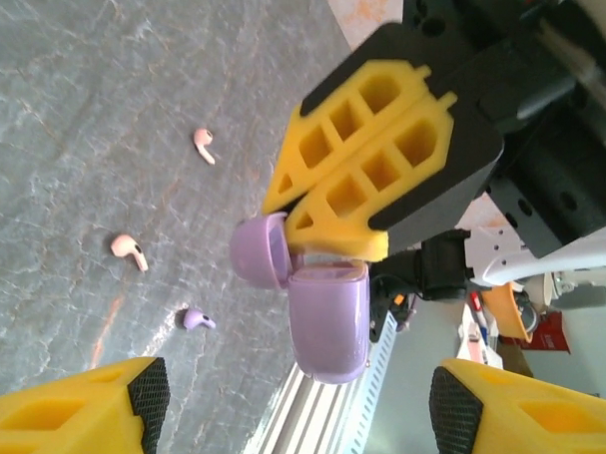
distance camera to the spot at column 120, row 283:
28.1 centimeters
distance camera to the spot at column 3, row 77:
24.4 centimeters
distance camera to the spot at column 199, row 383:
31.9 centimeters
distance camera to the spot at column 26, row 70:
25.4 centimeters
